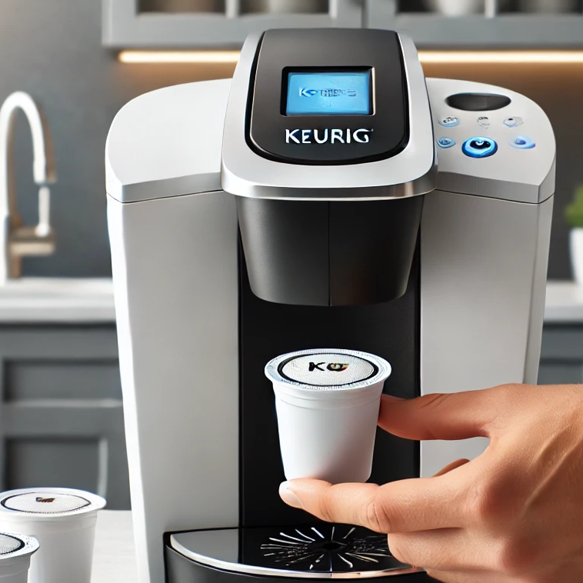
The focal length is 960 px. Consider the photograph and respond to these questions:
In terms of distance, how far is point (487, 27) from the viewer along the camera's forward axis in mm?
2134

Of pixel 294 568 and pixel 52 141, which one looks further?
pixel 52 141

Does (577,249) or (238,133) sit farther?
(577,249)

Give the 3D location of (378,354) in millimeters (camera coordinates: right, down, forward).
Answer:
(66, 48, 726)

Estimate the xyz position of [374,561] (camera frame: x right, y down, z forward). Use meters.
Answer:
(0.06, 0.18, 0.65)

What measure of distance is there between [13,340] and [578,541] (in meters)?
1.49

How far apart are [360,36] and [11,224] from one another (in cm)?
157

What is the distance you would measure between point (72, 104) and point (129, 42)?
1.20 ft

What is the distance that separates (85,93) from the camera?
96.4 inches

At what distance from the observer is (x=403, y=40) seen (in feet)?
2.47

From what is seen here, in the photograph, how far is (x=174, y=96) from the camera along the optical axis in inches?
28.7

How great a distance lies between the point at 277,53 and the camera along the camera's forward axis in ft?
2.39

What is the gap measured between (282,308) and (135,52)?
1759 millimetres

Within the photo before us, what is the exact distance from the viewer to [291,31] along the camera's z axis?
764 mm

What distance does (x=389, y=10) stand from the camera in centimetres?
211

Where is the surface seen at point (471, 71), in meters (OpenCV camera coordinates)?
(0.45, -0.55, 2.40)

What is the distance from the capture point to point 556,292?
2127 millimetres

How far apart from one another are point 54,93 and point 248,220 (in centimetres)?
195

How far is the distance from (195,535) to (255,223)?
244 mm

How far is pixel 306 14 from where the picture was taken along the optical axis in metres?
2.15

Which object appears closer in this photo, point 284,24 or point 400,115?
point 400,115
